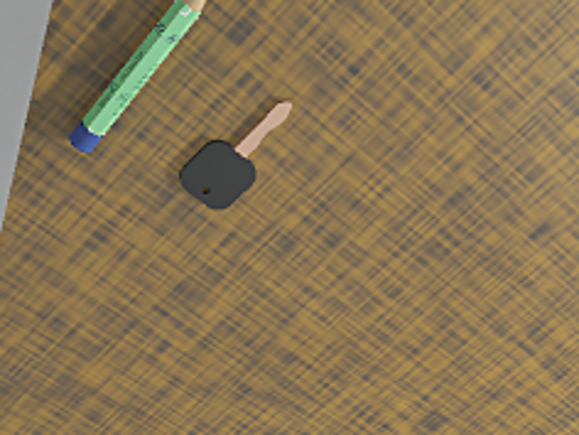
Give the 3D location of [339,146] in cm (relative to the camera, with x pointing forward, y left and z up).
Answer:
(42.7, -2.2, 3.1)

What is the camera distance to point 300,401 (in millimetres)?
500

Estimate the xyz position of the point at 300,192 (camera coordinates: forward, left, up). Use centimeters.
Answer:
(43.6, -0.5, 1.1)

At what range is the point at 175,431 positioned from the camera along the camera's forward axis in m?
0.497

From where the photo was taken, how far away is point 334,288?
46.7cm

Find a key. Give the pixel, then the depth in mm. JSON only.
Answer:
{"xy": [229, 163], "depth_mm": 419}

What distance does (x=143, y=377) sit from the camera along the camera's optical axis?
1.562 ft

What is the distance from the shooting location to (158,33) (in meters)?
0.378

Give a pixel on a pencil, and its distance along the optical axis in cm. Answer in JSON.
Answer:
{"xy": [145, 60], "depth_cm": 38.1}

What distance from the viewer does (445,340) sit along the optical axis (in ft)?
1.621

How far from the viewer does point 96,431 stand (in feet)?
1.605

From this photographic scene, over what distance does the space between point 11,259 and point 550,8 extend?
0.254 meters

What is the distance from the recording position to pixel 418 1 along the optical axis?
398 mm
